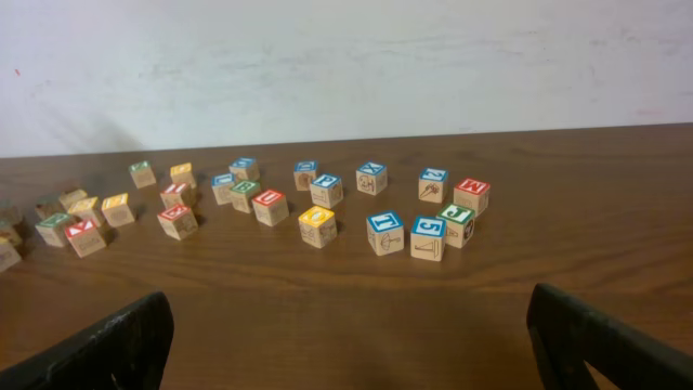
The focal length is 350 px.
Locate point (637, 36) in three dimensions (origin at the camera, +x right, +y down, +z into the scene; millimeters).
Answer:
(422, -225, 499)

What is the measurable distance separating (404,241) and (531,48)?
0.38 meters

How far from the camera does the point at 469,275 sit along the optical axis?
1.053 ft

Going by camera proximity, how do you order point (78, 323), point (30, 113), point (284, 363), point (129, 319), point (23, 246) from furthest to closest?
point (30, 113), point (23, 246), point (78, 323), point (284, 363), point (129, 319)

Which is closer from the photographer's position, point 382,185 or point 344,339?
point 344,339

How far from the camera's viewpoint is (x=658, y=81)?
523 mm

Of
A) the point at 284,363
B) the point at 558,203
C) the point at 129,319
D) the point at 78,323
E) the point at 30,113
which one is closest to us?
the point at 129,319

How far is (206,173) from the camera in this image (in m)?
0.57

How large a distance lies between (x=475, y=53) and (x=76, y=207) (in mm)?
604

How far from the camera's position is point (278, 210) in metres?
0.42

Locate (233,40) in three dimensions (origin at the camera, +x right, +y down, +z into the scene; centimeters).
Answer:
(-17.7, -24.6, 56.5)

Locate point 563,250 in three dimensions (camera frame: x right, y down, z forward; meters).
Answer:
(0.211, 0.055, 0.333)

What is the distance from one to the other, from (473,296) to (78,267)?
16.71 inches

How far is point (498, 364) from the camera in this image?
24.7 cm

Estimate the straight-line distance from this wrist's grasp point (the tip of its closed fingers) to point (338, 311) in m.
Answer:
0.22

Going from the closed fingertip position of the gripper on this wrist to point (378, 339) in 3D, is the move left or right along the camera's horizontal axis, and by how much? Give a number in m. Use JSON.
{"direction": "right", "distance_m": 0.028}

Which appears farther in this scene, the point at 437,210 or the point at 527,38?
the point at 527,38

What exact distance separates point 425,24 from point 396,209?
296 mm

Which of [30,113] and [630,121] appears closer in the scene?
[630,121]

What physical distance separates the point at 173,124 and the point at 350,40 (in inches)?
14.19

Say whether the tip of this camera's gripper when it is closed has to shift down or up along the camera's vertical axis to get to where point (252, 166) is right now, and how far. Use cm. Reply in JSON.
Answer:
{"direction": "up", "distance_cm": 7.4}

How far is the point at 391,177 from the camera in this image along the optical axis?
49.0 centimetres

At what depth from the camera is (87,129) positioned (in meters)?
0.68

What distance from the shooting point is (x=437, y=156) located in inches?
20.88

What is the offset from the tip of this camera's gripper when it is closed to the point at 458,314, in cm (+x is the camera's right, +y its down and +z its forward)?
(9.5, 6.5, 19.2)

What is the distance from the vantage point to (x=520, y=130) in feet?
1.91

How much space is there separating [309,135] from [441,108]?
0.23 meters
